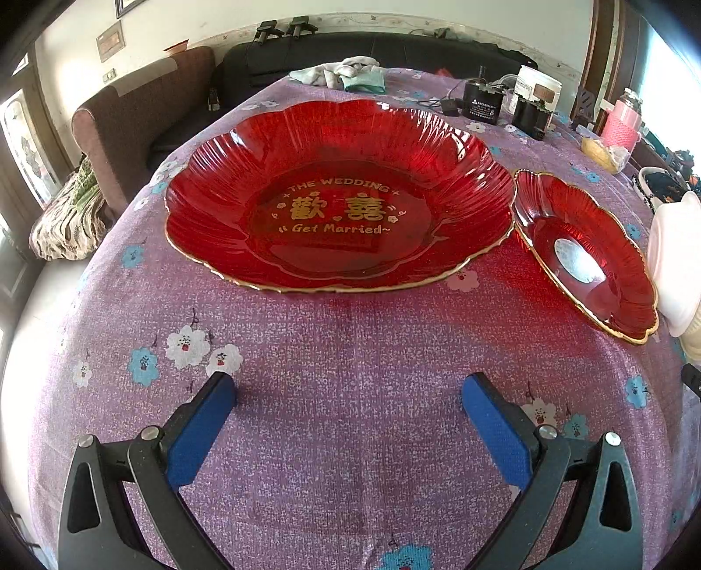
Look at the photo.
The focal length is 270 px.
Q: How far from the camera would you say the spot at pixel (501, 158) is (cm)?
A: Roughly 22.5 centimeters
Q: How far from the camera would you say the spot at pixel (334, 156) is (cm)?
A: Roughly 19.5 centimeters
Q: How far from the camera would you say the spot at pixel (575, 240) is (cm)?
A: Roughly 15.7 centimeters
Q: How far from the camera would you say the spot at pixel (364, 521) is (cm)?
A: Roughly 7.7 centimeters
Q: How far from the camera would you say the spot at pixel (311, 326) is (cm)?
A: Roughly 12.5 centimeters
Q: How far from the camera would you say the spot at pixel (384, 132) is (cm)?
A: Roughly 18.2 centimeters
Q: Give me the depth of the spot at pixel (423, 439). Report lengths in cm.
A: Roughly 9.6 centimeters
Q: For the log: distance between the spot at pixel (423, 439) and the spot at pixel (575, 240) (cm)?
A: Roughly 19.5 centimeters
